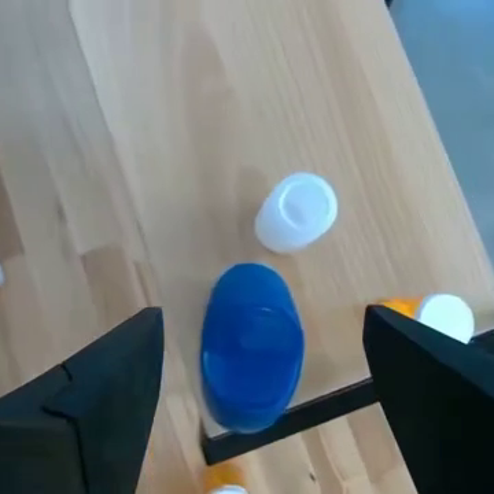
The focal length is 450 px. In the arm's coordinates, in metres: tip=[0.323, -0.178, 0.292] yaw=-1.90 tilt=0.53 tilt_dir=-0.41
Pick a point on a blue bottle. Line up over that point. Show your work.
Blue bottle: at (251, 331)
Going straight down, the gripper lands at: (249, 324)
Offset right in the picture ≈ 0.001 m
Offset up in the picture ≈ -0.003 m
Picture right, in the arm's axes = (cos(yaw), sin(yaw)) = (cos(-1.90), sin(-1.90)) = (-0.323, -0.946)
Picture up, in the arm's axes = (-sin(yaw), cos(yaw)) = (0.946, -0.323)
Move = offset right × picture right + offset up × picture up = 0.001 × (-0.323, -0.946) + (-0.003) × (0.946, -0.323) = (-0.003, 0.000) m
New position = tip + move = (0.323, -0.178) + (-0.003, 0.000) = (0.320, -0.178) m
Distance to move = √((-0.003)² + 0.000²) = 0.003 m
Lined up before the move (within 0.02 m)? 0.003 < 0.02, so yes
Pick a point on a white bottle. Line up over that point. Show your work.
White bottle: at (297, 214)
Going straight down, the gripper lands at: (249, 324)
Offset right in the picture ≈ 0.024 m
Offset up in the picture ≈ 0.050 m
Picture right, in the arm's axes = (cos(yaw), sin(yaw)) = (cos(-1.90), sin(-1.90)) = (-0.323, -0.946)
Picture up, in the arm's axes = (-sin(yaw), cos(yaw)) = (0.946, -0.323)
Move = offset right × picture right + offset up × picture up = 0.024 × (-0.323, -0.946) + 0.050 × (0.946, -0.323) = (0.040, -0.039) m
New position = tip + move = (0.323, -0.178) + (0.040, -0.039) = (0.363, -0.217) m
Distance to move = √(0.040² + (-0.039)²) = 0.056 m
Lined up before the move (within 0.02 m)? 0.056 ≥ 0.02, so no
